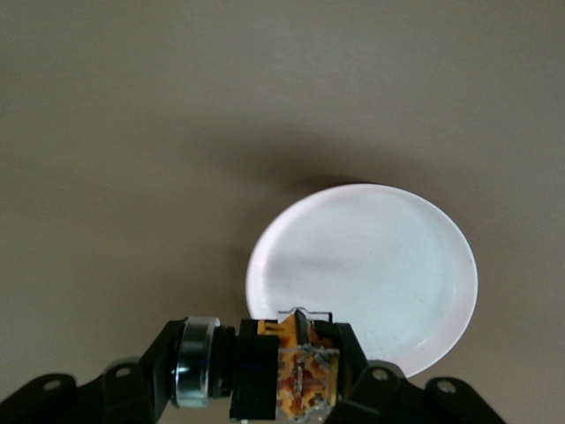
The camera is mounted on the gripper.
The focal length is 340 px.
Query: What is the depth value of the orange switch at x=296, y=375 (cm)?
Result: It's about 13.1cm away.
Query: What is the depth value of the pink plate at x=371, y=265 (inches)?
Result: Roughly 11.4in.
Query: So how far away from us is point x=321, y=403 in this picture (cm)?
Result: Point x=321, y=403 sits about 13.4cm away.
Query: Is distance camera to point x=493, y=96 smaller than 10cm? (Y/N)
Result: N
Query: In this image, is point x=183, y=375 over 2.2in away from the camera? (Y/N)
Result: Y
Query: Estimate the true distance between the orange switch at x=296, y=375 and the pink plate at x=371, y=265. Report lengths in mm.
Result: It comes to 175mm.
